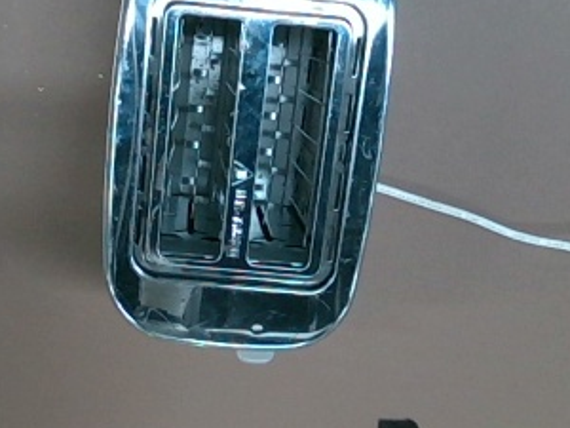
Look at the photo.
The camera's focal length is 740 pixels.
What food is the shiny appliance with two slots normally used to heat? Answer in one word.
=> Bread
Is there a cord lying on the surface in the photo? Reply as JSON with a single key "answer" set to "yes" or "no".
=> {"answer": "yes"}
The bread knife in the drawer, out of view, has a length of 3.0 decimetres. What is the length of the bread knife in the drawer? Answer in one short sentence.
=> The bread knife is 3.0 decimetres long.
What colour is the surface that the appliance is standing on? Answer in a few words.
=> Dull greyish brown
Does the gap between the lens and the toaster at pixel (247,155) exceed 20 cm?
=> yes
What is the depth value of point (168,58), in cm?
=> 39.2 cm
